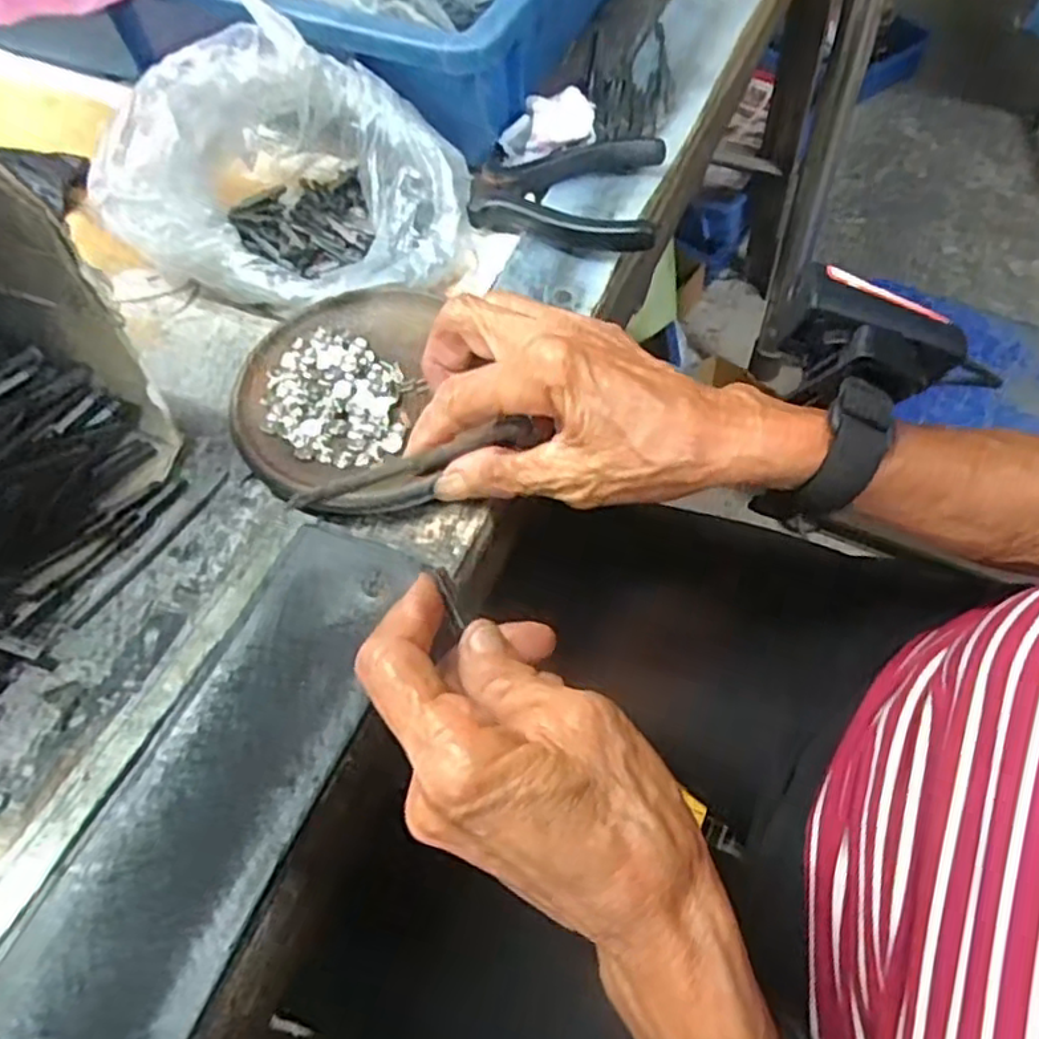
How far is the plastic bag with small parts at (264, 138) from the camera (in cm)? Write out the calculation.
Endpoints: (90, 169), (468, 171)
Real span ≈ 17.1 cm
Span in the image = √((468 − 90)² + (171 − 169)²) = 378 px
Focal length ≈ 790 px
Depth = focal length × real span / span in the image = 790 × 17.1 / 378 = 35.7 cm
